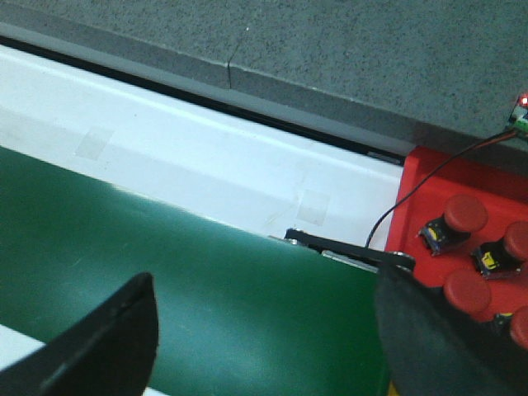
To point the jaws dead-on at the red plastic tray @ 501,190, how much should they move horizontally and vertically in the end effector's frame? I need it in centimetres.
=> Right: 26.1 centimetres, down: 9.1 centimetres.
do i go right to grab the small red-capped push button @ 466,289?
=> Yes.
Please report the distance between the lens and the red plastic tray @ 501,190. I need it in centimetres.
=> 45.6 centimetres.
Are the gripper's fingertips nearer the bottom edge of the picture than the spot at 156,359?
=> No.
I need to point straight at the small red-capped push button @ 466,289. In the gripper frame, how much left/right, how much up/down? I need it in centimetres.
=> Right: 16.8 centimetres, down: 13.0 centimetres.
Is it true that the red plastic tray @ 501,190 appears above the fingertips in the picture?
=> Yes.
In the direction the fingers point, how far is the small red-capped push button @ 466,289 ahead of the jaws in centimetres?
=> 19.7 centimetres.
